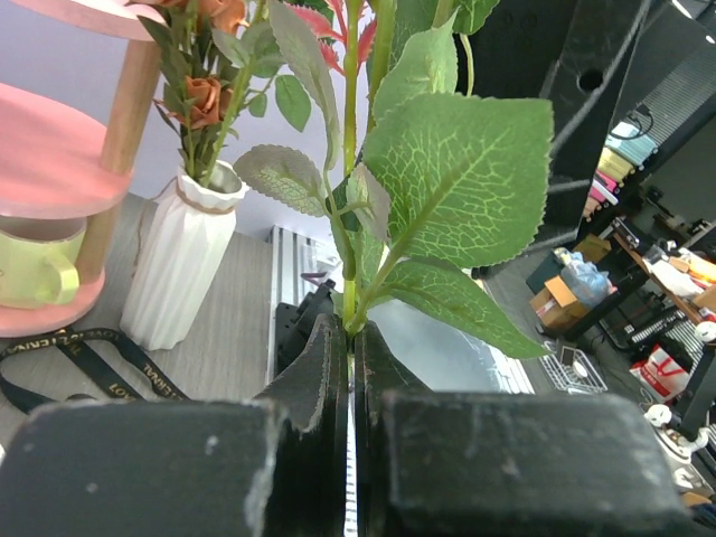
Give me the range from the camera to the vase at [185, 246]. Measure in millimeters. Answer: Around 439 millimeters.
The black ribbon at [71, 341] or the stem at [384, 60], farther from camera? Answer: The black ribbon sits farther back.
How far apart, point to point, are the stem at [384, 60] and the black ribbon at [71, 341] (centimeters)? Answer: It's about 51.1 centimeters.
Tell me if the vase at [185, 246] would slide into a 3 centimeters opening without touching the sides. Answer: no
